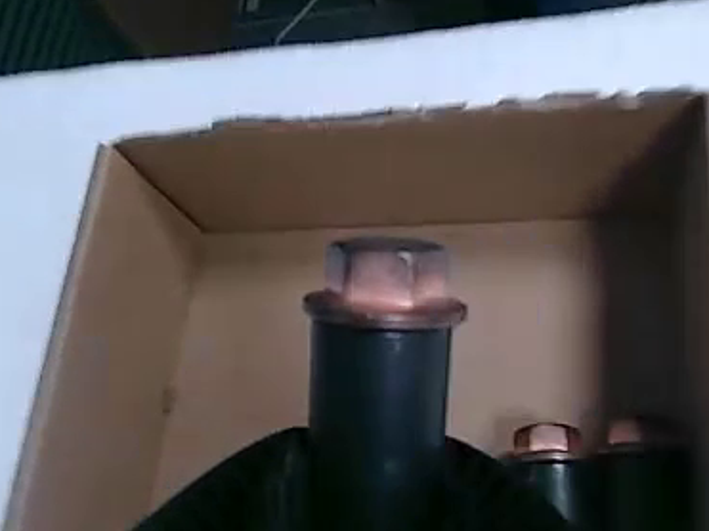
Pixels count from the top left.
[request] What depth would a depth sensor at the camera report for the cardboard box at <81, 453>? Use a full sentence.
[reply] The distance from the camera to the cardboard box at <81, 453> comes out to 21.2 centimeters.
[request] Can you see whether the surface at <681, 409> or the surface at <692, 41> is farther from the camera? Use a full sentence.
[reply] Of the surface at <681, 409> and the surface at <692, 41>, the one farther from the camera is the surface at <692, 41>.
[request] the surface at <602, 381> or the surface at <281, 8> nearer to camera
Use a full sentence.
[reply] The nearer to the camera, of the surface at <602, 381> and the surface at <281, 8>, is the surface at <602, 381>.
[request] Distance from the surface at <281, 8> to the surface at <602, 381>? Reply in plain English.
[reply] Straight-line distance, the surface at <602, 381> to the surface at <281, 8>: 115.5 centimeters.
